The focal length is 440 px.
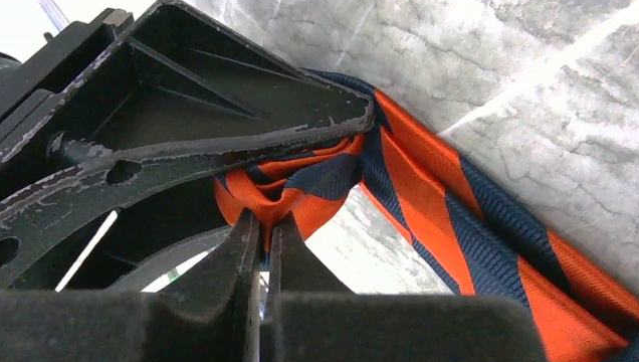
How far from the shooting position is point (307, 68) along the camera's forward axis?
0.17m

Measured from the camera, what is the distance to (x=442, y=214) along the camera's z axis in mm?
138

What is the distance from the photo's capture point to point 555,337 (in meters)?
0.12

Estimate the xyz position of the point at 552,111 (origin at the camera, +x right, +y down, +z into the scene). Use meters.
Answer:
(0.053, -0.016, 0.102)

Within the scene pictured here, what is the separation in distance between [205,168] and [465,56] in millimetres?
78

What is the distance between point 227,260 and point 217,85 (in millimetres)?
70

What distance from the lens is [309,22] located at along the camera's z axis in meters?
0.15

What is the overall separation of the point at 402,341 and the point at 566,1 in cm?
8.4

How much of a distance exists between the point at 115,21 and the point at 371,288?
16.6cm

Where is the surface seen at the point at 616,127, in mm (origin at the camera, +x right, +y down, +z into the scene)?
(61, -11, 93)

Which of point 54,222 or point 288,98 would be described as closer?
point 54,222

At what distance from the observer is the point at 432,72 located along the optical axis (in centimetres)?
12.3

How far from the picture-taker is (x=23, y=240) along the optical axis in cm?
10.3

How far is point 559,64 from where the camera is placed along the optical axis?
9.5 centimetres

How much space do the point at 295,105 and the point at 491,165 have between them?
6.1 cm

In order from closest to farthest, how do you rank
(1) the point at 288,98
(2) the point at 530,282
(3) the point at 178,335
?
(3) the point at 178,335, (2) the point at 530,282, (1) the point at 288,98

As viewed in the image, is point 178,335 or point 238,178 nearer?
point 178,335

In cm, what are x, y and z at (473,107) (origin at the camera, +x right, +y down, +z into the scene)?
(4.1, -2.0, 11.8)

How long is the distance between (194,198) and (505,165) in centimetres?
10.8

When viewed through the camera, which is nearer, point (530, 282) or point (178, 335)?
point (178, 335)

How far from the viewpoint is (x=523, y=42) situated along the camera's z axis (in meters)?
0.10

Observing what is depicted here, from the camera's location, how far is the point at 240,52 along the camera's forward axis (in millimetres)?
147

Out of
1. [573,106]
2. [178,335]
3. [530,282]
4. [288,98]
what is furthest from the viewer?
[288,98]
